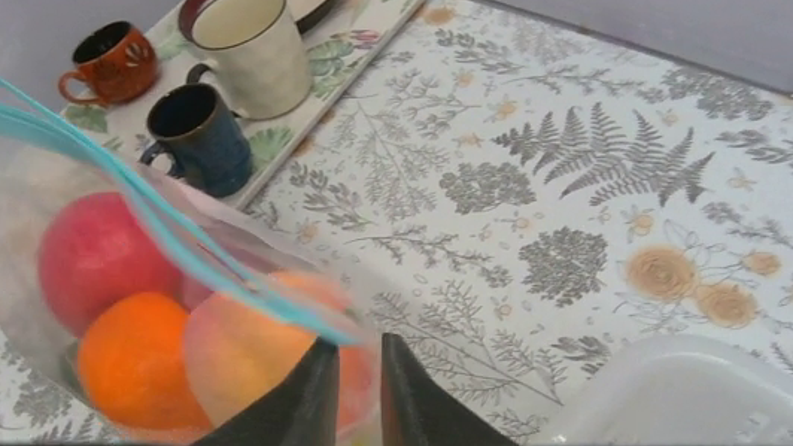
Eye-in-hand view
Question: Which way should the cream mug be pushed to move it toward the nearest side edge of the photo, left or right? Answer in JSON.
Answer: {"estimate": "left"}

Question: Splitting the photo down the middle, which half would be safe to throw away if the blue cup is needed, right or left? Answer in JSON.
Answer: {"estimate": "right"}

